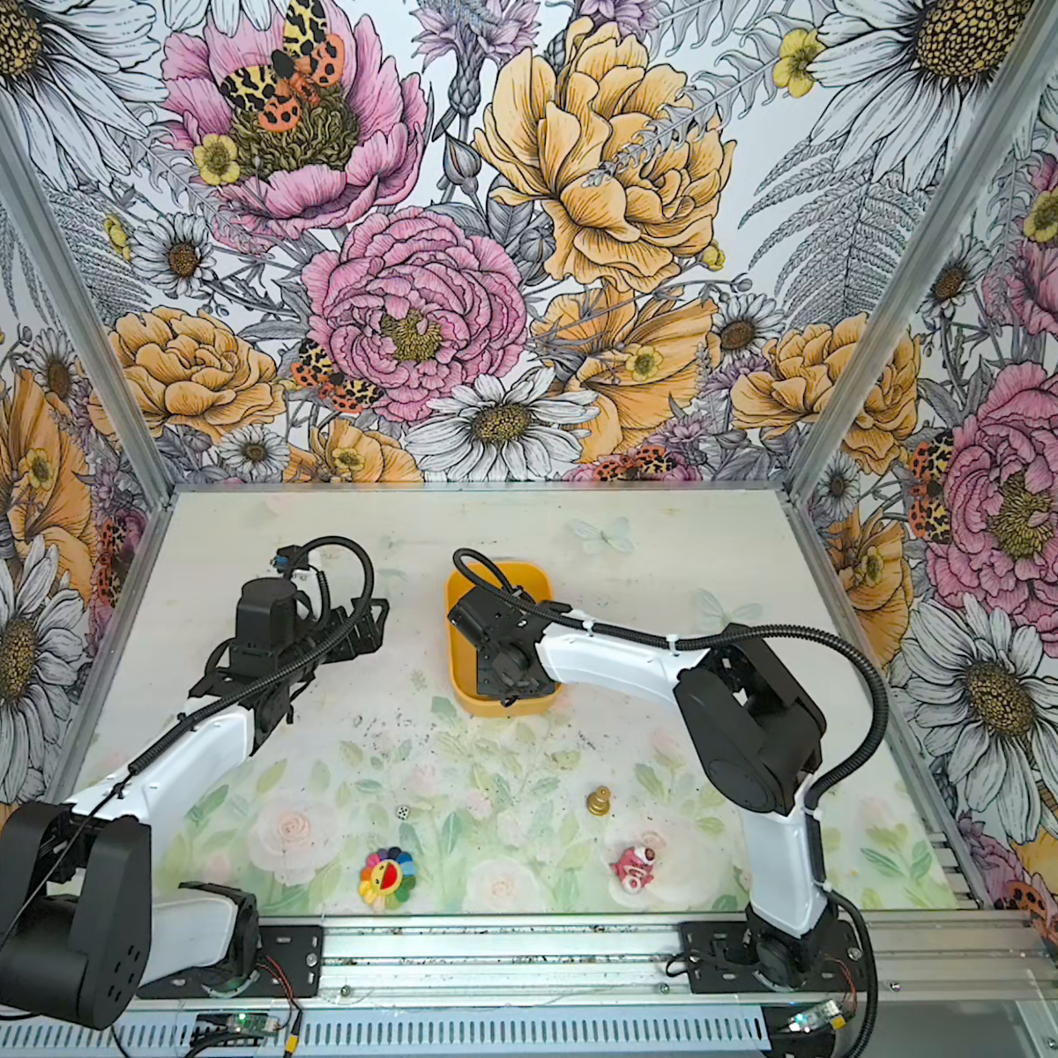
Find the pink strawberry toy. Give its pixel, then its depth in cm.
(635, 869), 77.6 cm
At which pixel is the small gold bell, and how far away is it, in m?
(598, 803), 0.850 m
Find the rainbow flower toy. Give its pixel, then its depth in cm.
(388, 875), 80.0 cm
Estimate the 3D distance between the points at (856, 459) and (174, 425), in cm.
116.6
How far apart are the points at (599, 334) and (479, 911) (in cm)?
83.0
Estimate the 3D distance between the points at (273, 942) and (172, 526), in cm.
71.1
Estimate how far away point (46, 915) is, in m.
0.433
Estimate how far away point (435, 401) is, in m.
1.139
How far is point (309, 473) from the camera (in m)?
1.262
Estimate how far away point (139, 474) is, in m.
1.205
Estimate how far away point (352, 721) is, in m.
0.948
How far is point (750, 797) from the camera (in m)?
0.537
